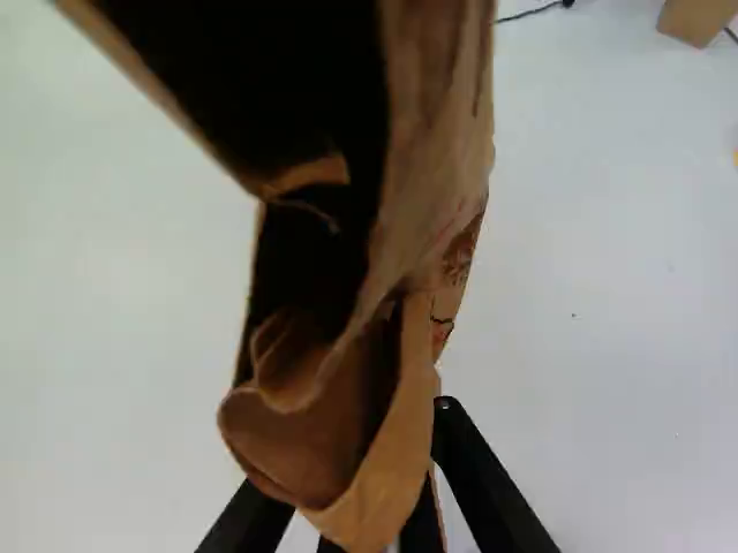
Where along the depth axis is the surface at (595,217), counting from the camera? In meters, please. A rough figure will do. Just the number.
0.83
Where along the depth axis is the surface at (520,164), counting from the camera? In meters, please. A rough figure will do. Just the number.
0.89
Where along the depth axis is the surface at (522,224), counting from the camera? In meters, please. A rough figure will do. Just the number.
0.84
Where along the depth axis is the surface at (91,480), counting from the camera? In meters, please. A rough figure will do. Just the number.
0.74
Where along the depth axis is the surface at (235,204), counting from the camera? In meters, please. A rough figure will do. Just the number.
0.92
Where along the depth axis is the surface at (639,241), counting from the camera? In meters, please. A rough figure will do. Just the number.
0.80
